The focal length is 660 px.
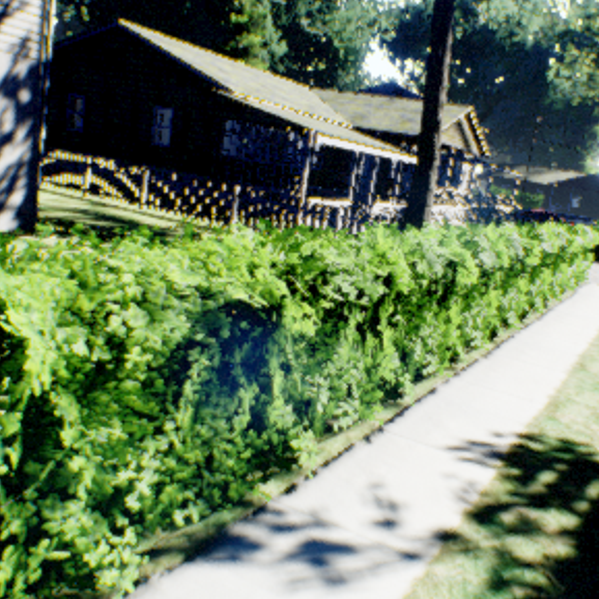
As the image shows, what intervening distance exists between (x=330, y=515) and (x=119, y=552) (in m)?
1.44

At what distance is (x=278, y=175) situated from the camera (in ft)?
96.8

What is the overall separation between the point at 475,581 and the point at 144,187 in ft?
63.7

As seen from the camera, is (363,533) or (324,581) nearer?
(324,581)

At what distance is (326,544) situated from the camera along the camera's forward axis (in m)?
4.27

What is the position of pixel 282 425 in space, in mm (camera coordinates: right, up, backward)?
(-97, -916, -4916)

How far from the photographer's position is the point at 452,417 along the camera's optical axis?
6.79 meters

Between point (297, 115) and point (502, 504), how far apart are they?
26560 millimetres

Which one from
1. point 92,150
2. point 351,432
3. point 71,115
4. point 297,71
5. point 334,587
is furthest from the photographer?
point 297,71

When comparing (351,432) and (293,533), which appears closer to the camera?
(293,533)

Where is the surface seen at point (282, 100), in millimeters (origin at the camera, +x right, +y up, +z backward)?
(-616, 8973, -29761)

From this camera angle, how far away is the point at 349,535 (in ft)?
14.4

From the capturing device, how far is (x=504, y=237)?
9.79 metres

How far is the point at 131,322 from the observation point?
10.7 feet

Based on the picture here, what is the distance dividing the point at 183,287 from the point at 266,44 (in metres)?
64.2

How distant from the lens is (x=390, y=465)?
18.1 feet

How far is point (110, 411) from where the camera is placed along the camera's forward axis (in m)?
3.29

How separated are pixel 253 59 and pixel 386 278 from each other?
6073cm

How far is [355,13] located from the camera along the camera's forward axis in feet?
200

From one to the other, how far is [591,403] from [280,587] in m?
5.52

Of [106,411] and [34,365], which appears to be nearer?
[34,365]

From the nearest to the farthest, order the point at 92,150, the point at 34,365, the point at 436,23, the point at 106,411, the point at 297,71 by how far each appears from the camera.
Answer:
the point at 34,365, the point at 106,411, the point at 436,23, the point at 92,150, the point at 297,71

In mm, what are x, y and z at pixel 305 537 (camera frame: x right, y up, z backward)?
(61, -1522, -4316)
